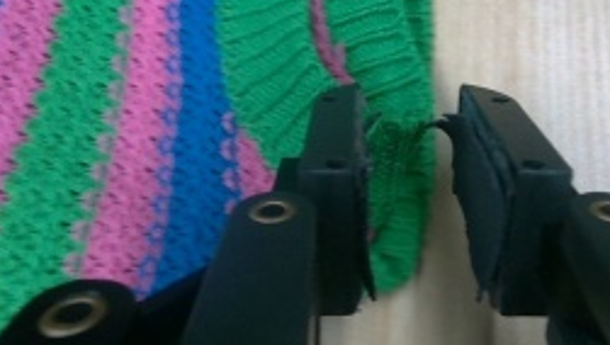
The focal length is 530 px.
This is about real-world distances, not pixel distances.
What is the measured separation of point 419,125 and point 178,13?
2.81 inches

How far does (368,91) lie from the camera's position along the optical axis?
0.351 ft

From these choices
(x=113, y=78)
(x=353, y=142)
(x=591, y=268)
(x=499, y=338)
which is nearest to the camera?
(x=591, y=268)

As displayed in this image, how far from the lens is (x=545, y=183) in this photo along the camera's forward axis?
71mm

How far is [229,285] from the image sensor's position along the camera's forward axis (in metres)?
0.063

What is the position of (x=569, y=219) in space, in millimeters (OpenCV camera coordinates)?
(35, 6, 67)

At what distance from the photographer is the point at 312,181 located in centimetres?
7.8

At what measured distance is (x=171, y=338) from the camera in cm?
6.9

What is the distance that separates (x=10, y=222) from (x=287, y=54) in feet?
0.218

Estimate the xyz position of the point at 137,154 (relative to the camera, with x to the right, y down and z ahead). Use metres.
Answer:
(-0.037, -0.004, 0.124)

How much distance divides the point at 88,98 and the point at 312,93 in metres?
0.054

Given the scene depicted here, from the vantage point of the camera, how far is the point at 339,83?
0.350 feet

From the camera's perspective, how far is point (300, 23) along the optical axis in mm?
113

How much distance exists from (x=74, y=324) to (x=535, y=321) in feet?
0.283

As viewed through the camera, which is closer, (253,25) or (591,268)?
(591,268)

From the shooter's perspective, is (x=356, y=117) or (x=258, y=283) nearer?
(x=258, y=283)

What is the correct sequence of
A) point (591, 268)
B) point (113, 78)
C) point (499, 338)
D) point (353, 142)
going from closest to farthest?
point (591, 268), point (353, 142), point (499, 338), point (113, 78)

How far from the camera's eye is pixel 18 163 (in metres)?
0.128

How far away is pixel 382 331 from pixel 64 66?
0.306ft

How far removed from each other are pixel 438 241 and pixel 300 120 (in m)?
0.037

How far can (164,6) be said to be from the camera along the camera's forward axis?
137 mm

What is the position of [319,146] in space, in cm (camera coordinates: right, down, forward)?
(0.3, -0.4, 8.3)

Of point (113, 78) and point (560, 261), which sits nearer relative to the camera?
point (560, 261)
